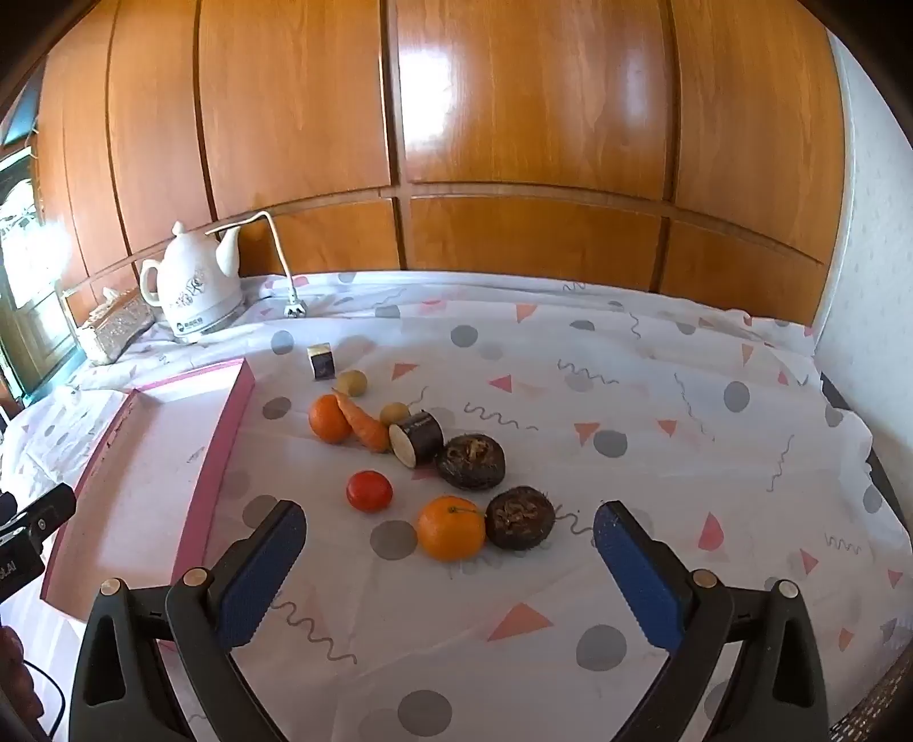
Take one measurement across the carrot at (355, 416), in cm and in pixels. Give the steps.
Physical size ≈ 5.7 cm
Edge pixels: (336, 397), (388, 449)
Size in pixels = √((388 − 336)² + (449 − 397)²) = 74 px
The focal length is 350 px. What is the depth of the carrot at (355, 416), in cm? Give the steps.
Distance = focal length × physical size ÷ size in pixels = 350 × 5.7 ÷ 74 = 27.0 cm
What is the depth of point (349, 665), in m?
0.143
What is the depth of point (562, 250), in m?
0.450
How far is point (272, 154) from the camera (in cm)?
41.1
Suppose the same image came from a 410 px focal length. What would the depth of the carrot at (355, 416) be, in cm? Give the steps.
Distance = focal length × physical size ÷ size in pixels = 410 × 5.7 ÷ 74 = 31.6 cm
